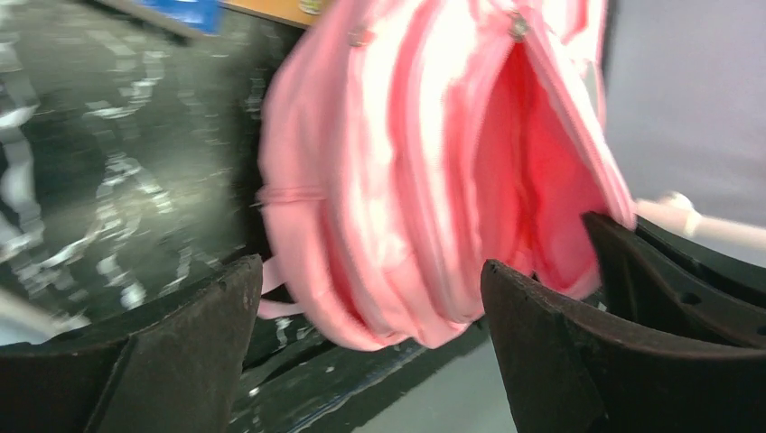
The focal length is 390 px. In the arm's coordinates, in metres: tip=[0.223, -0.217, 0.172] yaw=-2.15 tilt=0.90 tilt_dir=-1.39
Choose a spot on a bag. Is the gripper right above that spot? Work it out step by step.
Bag: at (437, 162)
Going straight down, the gripper lands at: (212, 193)
Error right in the picture ≈ 0.078 m
Error up in the picture ≈ 0.027 m
Picture right, in the arm's axes = (cos(yaw), sin(yaw)) = (cos(-2.15), sin(-2.15)) = (-0.547, -0.837)
Picture up, in the arm's axes = (-sin(yaw), cos(yaw)) = (0.837, -0.547)
Move = error right × picture right + error up × picture up = 0.078 × (-0.547, -0.837) + 0.027 × (0.837, -0.547) = (-0.020, -0.080) m
Target = tip + move = (0.223, -0.217) + (-0.020, -0.080) = (0.203, -0.297) m
Distance to move = √((-0.020)² + (-0.080)²) = 0.082 m
Lined up (within 0.02 m)? 0.082 ≥ 0.02, so no
